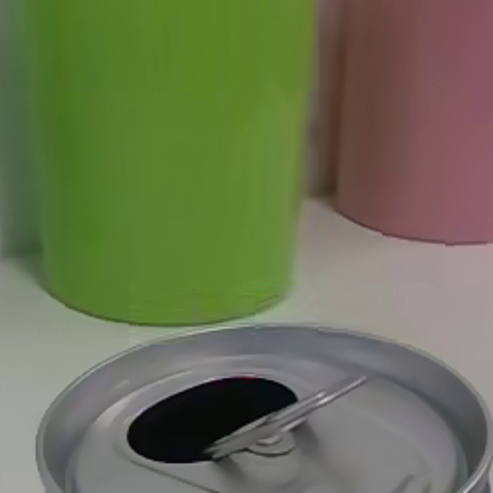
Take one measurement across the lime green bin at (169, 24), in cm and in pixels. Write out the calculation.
Physical size ≈ 14.1 cm
Edges: (29, 74), (310, 83)
Size in the image = √((310 − 29)² + (83 − 74)²) = 281 px
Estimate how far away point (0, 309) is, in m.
0.421
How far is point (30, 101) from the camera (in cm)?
39.5
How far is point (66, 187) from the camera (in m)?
0.393
